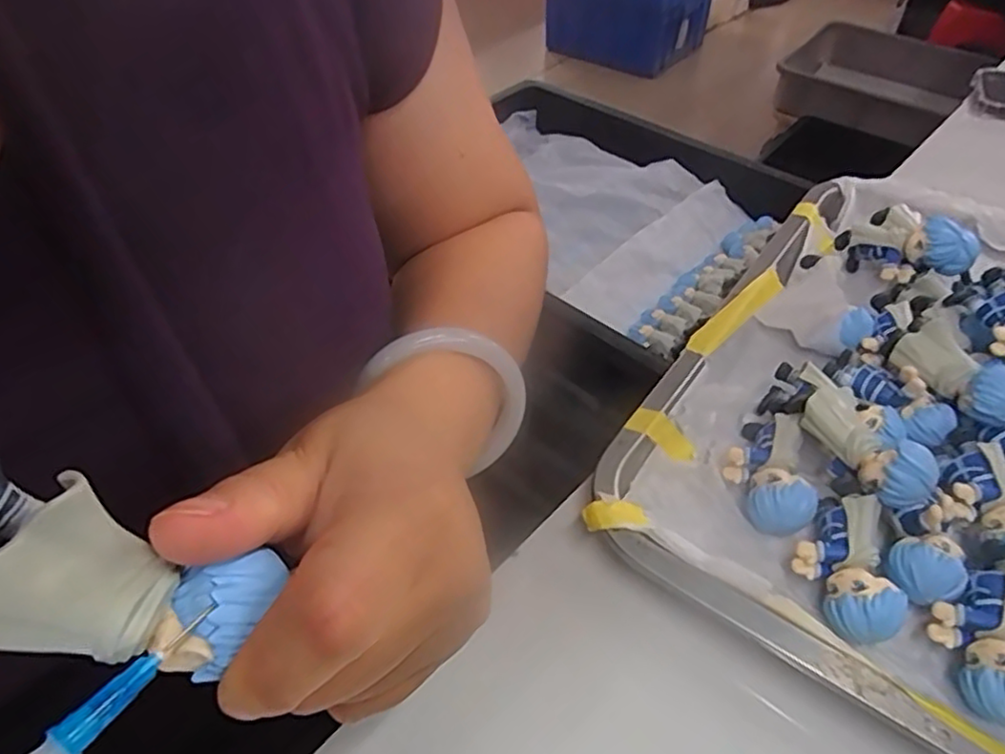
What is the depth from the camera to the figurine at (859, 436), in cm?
28.9
